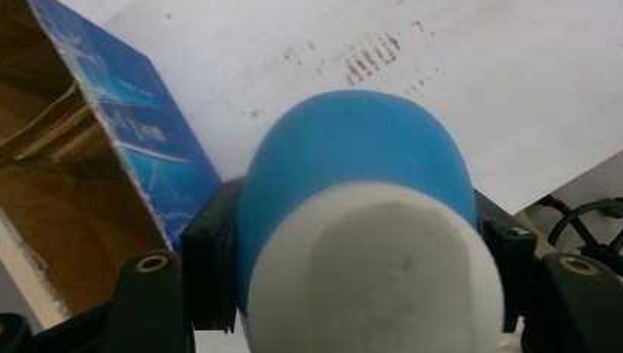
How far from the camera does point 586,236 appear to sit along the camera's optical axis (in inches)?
34.71

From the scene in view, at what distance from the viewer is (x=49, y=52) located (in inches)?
11.89

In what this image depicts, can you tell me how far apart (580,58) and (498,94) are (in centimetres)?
9.7

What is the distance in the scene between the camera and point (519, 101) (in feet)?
1.216

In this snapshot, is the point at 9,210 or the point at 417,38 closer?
the point at 9,210

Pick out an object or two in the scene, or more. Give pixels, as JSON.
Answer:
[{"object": "bottle", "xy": [355, 166]}]

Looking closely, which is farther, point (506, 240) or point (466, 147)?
point (466, 147)

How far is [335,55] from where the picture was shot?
1.241 ft

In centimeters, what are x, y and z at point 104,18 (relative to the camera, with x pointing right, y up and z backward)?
(-25.0, 19.1, -39.2)

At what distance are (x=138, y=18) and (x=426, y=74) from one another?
348 millimetres

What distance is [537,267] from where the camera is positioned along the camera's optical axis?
7.3cm

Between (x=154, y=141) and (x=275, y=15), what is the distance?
20.8cm

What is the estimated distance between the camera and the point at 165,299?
61 mm

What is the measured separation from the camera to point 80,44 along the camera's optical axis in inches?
9.85

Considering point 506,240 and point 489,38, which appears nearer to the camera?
point 506,240

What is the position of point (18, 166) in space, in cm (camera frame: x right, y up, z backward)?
(-23.7, 0.8, -26.1)

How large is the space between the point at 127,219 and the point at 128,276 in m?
0.317

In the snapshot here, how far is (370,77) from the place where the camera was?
0.377m
